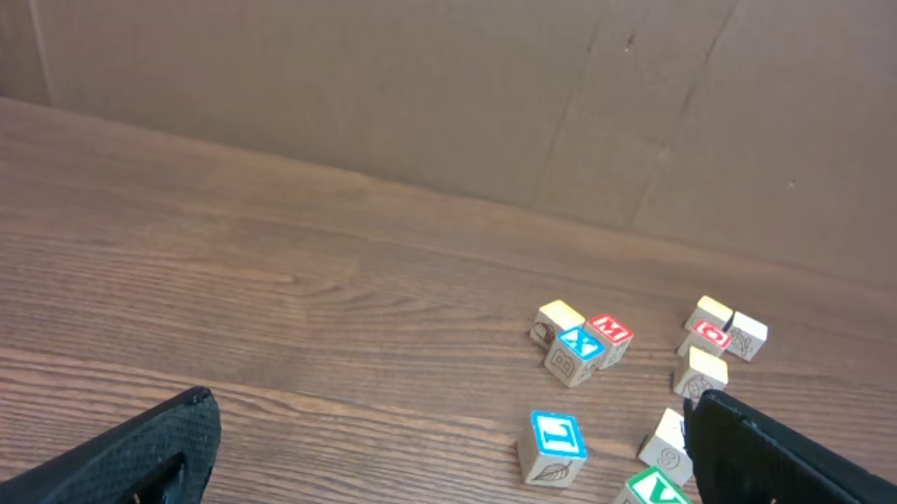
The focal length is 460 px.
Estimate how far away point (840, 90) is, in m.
0.560
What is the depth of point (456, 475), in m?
0.265
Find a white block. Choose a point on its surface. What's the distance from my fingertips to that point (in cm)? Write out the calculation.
Where the fingertips would meet: pixel (445, 414), depth ≈ 9.5 cm
White block: pixel (552, 454), depth ≈ 25.7 cm
Forward = object depth - fingertip depth = 25.7 - 9.5 = 16.2 cm
Right of the fingertips ≈ 5.9 cm
Down from the fingertips ≈ 8.1 cm
Straight-line distance = √(forward² + right² + down²) = √(16.2² + 5.9² + 8.1²) = 19.0 cm
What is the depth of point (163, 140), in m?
0.549
